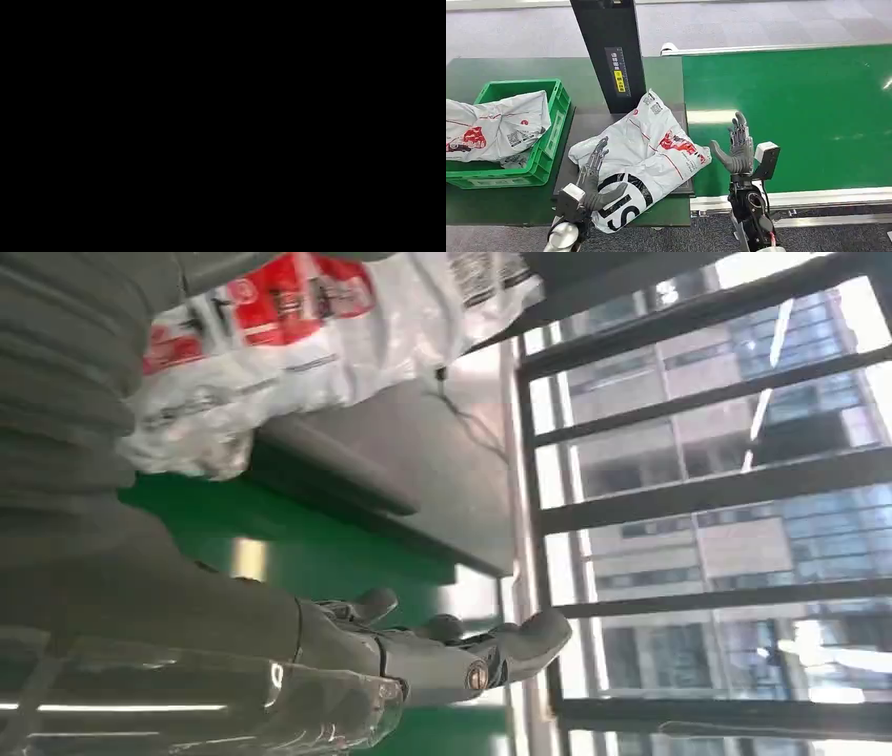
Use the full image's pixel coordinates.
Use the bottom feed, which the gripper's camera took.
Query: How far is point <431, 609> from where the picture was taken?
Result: Depth: 591 mm.
